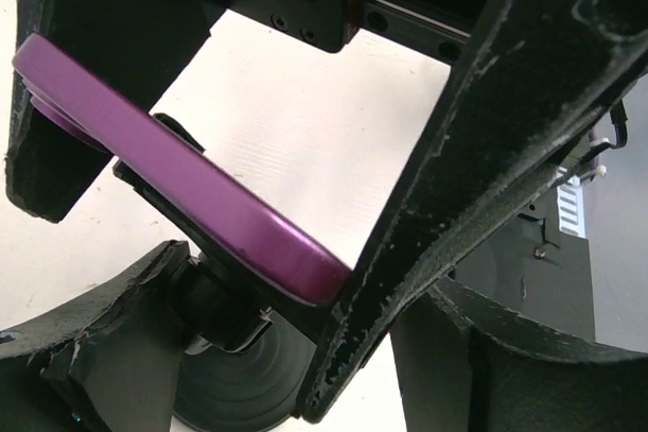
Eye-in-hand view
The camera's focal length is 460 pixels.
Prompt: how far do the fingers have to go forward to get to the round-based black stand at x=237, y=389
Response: 12 mm

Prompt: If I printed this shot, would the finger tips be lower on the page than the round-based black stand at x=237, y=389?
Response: no

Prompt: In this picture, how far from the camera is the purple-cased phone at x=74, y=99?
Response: 73 mm

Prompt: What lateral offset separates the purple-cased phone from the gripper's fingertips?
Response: 33 mm left

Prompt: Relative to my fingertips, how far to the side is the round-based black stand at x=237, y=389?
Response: 36 mm left

